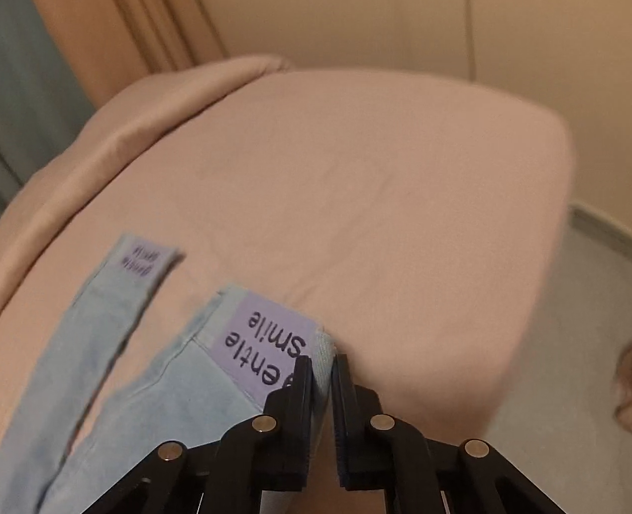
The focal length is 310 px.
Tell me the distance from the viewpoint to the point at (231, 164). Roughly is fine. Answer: Approximately 36 cm
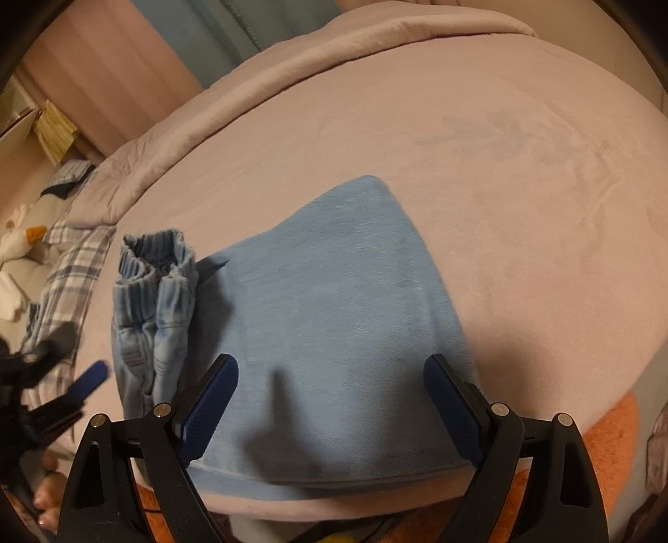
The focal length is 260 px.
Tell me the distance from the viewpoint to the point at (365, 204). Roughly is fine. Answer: Approximately 17 cm
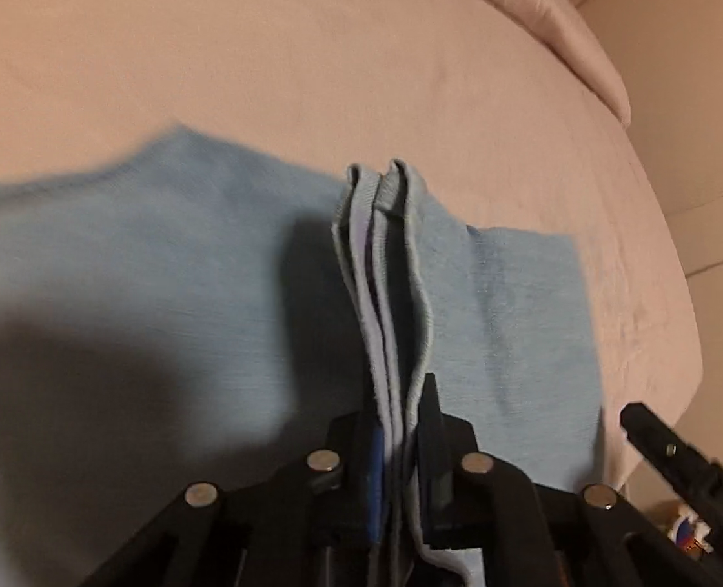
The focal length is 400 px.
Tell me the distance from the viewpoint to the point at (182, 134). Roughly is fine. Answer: Approximately 13 cm
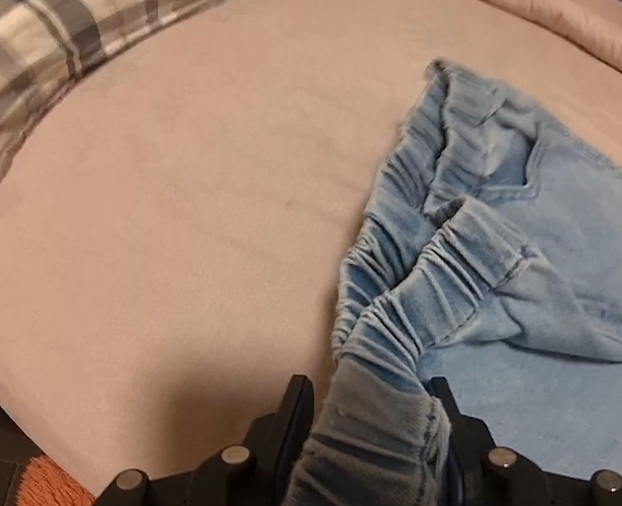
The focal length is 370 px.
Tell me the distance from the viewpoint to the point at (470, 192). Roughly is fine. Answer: Approximately 16 cm
